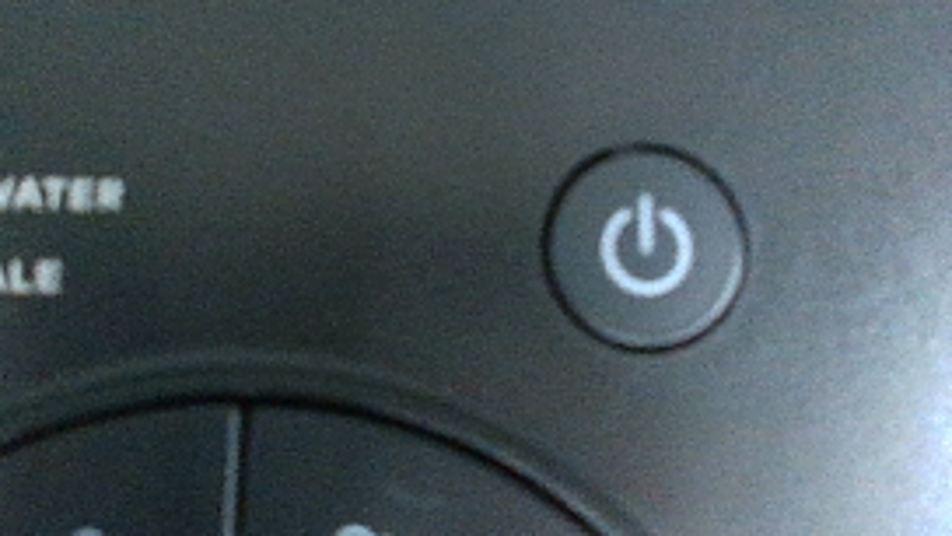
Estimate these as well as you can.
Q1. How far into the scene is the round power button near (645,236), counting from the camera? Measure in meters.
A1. Approximately 0.065 meters.

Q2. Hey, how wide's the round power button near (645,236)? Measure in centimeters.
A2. I'd estimate 1.2 centimeters.

